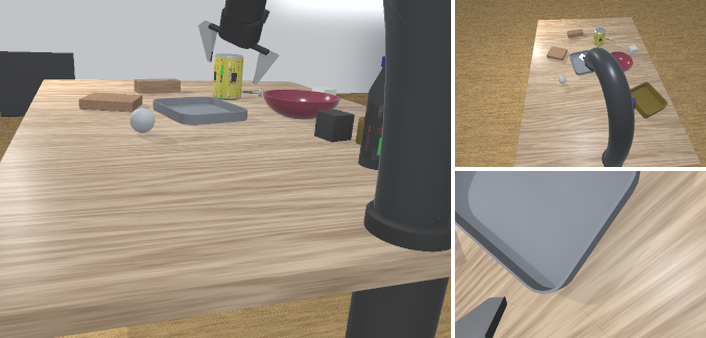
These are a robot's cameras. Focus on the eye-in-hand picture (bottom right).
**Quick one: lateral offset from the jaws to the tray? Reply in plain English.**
The TCP must translate sideways to align with the tray, by 5.8 cm to the left.

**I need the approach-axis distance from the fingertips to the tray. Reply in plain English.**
Projected onto the approach axis, the distance from the fingertips to the tray comes to 15.4 cm.

